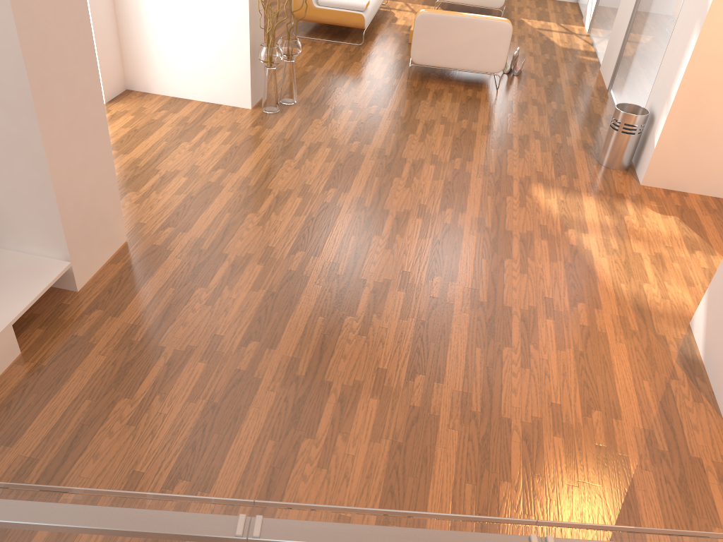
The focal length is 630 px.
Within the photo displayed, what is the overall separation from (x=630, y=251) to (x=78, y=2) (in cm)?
333

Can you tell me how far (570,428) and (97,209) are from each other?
2528mm

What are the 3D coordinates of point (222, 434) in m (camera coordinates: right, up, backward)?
(-0.56, -0.66, -2.54)

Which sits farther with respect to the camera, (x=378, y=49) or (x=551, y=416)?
(x=378, y=49)

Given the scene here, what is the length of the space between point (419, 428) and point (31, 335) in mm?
1830

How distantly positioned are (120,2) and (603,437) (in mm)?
4689

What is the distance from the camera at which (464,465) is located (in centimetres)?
252

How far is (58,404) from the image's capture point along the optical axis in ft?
8.51

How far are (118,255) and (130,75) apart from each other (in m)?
2.51

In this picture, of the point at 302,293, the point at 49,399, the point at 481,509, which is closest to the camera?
the point at 481,509

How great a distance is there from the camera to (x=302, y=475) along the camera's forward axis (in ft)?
7.92

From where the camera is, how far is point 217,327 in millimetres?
3051

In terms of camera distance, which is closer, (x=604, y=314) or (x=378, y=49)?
(x=604, y=314)

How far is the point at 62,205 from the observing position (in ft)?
9.58

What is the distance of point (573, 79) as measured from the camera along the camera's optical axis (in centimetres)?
662

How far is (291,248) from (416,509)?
1.77 metres

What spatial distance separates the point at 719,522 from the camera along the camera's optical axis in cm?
240

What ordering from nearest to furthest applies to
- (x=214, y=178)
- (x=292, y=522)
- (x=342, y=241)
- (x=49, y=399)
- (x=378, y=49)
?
(x=292, y=522) → (x=49, y=399) → (x=342, y=241) → (x=214, y=178) → (x=378, y=49)

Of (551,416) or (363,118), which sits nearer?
(551,416)

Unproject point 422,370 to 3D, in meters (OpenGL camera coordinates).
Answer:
(0.29, -0.46, -2.93)

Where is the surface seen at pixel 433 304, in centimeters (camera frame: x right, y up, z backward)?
(38, -18, -334)

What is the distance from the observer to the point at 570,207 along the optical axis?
4.34 meters

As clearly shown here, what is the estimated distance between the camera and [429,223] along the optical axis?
13.1ft
